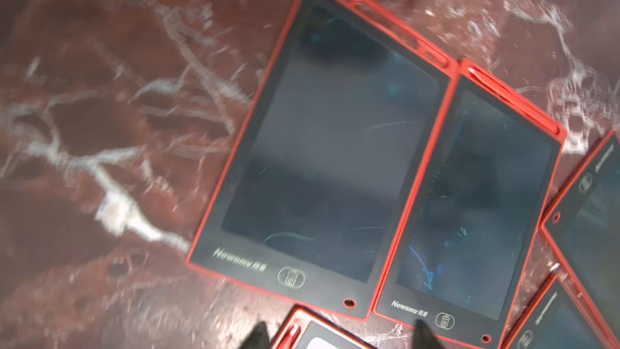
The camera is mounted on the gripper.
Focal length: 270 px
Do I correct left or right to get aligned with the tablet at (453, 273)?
Right
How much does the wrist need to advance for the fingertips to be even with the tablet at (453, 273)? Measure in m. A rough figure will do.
~0.12 metres
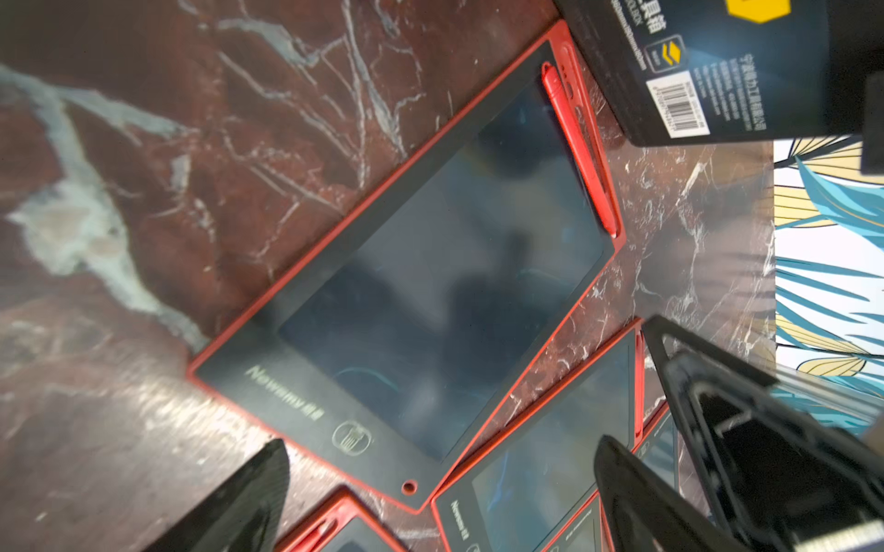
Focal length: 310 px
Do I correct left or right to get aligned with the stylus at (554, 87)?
Right
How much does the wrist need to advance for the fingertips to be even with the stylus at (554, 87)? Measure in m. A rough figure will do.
~0.12 metres
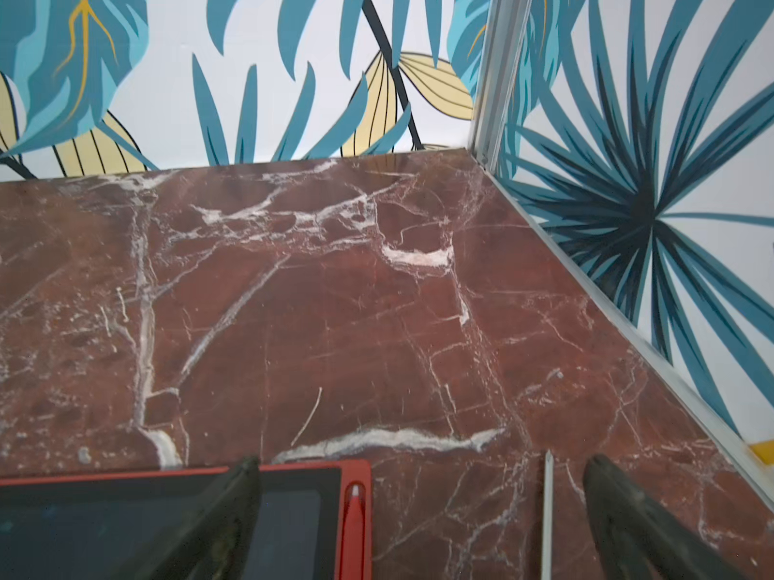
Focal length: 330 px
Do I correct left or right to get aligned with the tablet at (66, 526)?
Left
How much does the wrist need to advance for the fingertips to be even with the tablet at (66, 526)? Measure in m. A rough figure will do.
~0.02 metres
